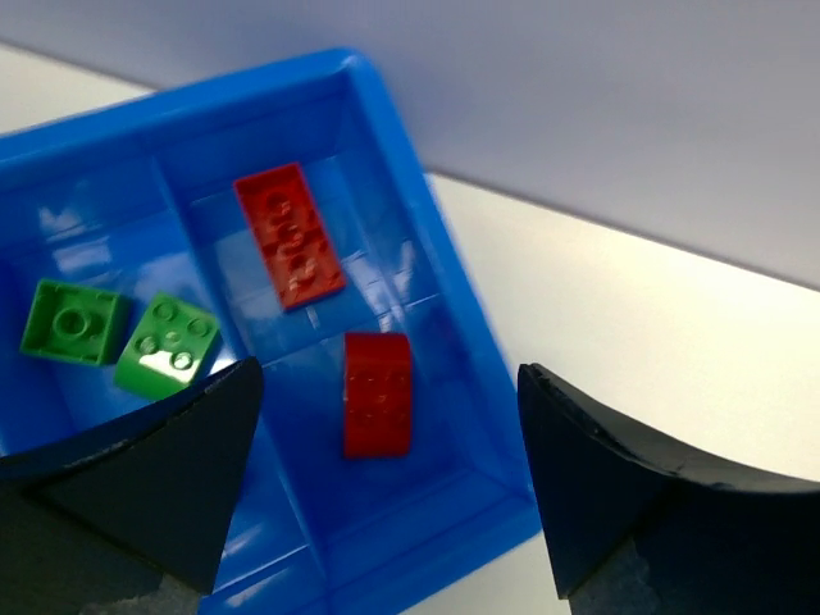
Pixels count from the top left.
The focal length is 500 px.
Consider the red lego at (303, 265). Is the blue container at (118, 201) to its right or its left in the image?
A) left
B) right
A) left
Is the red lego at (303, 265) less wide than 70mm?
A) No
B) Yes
B) Yes
